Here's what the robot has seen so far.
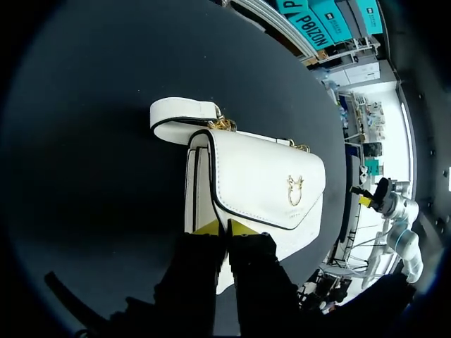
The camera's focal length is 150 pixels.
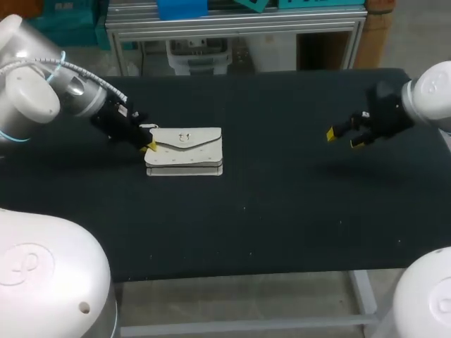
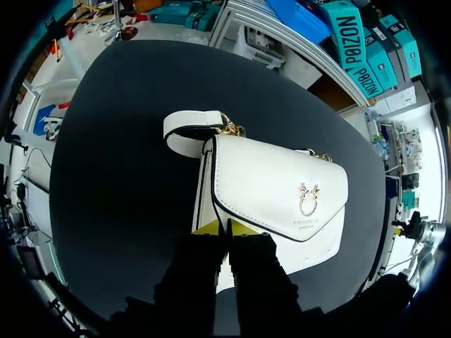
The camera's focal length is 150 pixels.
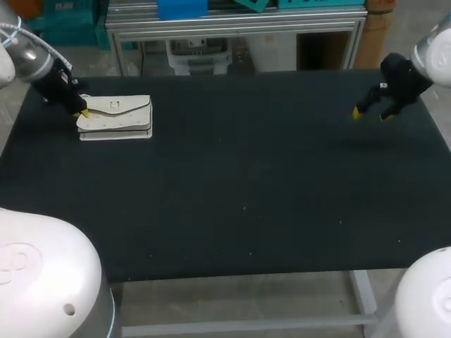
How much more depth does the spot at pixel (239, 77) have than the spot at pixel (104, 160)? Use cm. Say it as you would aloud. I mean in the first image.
eight centimetres
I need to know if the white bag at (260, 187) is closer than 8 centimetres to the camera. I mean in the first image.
nope
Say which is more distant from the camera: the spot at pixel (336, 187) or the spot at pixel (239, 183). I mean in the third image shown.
the spot at pixel (336, 187)
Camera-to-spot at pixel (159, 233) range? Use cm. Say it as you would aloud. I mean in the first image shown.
twelve centimetres
